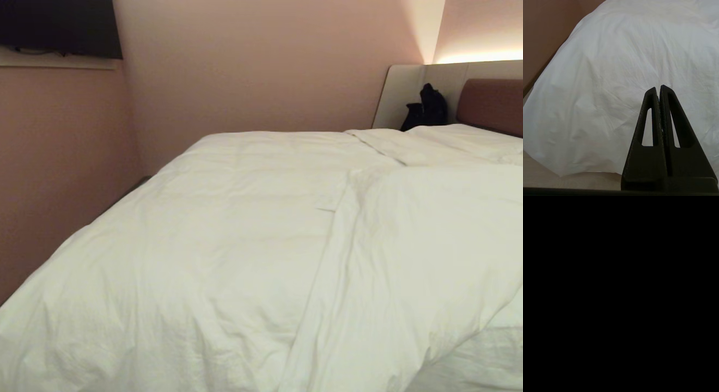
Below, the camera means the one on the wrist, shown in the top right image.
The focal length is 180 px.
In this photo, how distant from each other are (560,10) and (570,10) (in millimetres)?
248

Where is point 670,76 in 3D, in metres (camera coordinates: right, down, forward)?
(0.118, -0.052, 0.410)

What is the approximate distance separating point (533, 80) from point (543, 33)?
462 mm

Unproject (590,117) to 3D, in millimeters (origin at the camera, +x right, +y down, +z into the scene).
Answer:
(-77, 52, 476)

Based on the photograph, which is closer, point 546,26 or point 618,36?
point 618,36

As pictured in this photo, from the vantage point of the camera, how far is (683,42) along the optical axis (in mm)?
410

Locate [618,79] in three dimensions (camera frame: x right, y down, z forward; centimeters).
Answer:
(-0.5, -4.4, 43.8)

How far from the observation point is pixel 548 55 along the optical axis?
5.629 ft

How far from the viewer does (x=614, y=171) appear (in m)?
0.57

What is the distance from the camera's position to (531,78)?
1487 millimetres

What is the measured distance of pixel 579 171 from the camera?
659 millimetres

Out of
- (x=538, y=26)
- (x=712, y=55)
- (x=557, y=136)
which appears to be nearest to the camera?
(x=712, y=55)

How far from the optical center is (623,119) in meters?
0.46

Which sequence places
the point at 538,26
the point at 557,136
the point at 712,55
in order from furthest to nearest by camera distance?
the point at 538,26 > the point at 557,136 > the point at 712,55

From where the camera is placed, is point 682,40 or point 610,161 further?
point 610,161

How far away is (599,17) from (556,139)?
0.38 metres

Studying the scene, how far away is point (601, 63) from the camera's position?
44.8 centimetres

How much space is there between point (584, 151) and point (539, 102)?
18.8 cm

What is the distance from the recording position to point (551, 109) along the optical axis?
1.634 ft

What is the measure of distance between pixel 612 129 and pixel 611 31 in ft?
0.85

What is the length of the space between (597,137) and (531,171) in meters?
0.57

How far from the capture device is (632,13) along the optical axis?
0.52 meters
